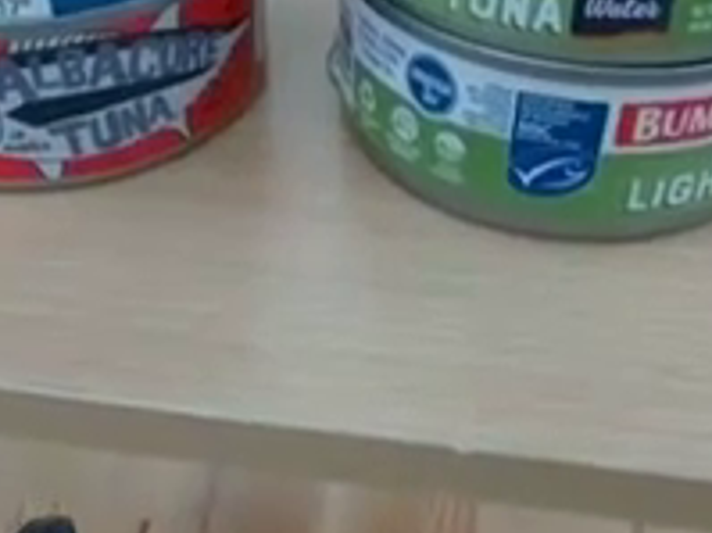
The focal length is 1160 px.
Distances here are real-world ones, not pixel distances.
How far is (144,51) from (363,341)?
2.61 inches

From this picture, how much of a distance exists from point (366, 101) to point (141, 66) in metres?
0.042

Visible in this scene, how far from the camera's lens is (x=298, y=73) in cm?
25.5

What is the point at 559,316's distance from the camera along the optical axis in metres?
0.199

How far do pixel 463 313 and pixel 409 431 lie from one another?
2.9 centimetres

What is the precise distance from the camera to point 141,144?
22.2 centimetres

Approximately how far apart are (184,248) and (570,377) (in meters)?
0.072

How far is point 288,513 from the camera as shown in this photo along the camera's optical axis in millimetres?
365

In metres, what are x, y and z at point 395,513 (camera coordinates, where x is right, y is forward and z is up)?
(0.012, 0.366, -0.079)

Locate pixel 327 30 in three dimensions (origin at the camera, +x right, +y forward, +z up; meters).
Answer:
(-0.007, 0.269, 0.053)

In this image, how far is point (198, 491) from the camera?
37.0cm

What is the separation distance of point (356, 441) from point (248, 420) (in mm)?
17

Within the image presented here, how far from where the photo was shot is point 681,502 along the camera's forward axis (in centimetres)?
17.6

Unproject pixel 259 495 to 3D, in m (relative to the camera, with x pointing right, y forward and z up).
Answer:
(-0.031, 0.370, -0.075)

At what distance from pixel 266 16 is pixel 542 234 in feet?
0.253

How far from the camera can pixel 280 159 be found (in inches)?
9.10

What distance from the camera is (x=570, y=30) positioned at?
0.608 ft

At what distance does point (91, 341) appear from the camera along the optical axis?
19.2 cm
